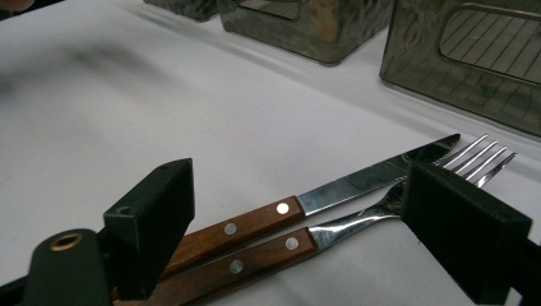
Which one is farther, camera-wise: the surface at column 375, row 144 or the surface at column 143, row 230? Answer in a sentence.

The surface at column 375, row 144 sits farther back.

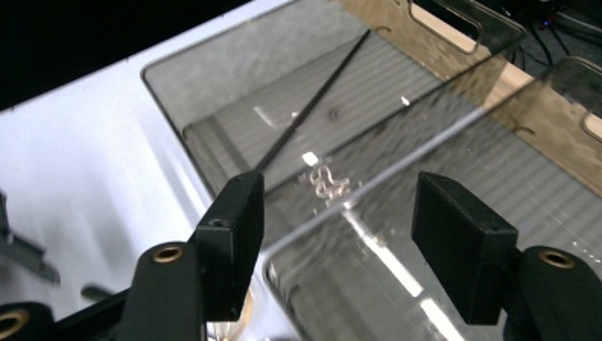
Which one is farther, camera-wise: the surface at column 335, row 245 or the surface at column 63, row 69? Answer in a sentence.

The surface at column 63, row 69 sits farther back.

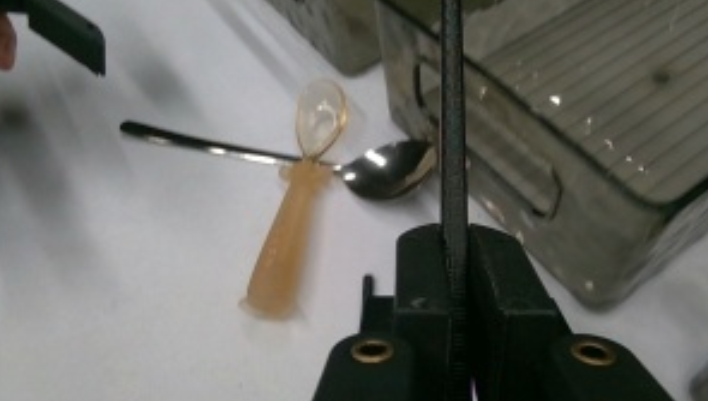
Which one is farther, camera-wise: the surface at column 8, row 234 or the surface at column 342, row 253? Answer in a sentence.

The surface at column 8, row 234 sits farther back.

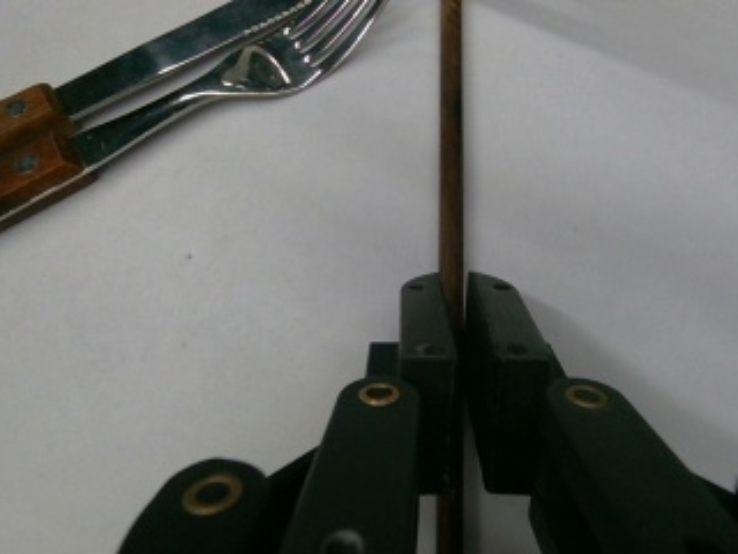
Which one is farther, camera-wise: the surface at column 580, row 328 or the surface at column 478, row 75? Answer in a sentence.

The surface at column 478, row 75 sits farther back.

